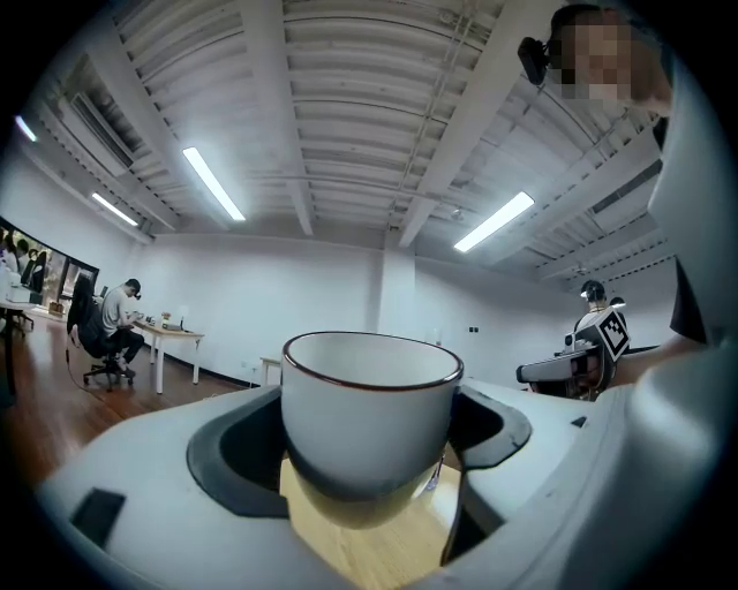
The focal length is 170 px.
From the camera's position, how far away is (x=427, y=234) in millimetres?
2751

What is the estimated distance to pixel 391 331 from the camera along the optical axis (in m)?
2.37

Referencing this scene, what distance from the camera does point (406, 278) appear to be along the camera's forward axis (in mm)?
2559

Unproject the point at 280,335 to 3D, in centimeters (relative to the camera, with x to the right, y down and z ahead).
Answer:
(-119.2, 62.5, 233.3)

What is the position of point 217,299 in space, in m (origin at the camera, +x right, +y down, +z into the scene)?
(-2.320, 0.105, 2.293)

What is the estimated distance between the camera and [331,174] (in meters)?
1.80

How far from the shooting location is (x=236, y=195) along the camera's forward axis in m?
2.05

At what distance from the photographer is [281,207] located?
2400 millimetres

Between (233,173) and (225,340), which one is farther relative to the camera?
(225,340)

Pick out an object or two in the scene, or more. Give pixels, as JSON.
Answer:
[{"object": "cup", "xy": [369, 403]}]

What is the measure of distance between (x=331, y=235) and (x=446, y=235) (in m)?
1.90

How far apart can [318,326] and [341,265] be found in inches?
38.63

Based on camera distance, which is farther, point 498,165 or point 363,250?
point 363,250

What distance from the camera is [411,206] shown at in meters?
2.08

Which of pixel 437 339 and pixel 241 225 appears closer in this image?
pixel 437 339

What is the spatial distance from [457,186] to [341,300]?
213.3 centimetres

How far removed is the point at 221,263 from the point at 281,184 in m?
1.65

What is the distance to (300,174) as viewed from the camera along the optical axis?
5.347 feet
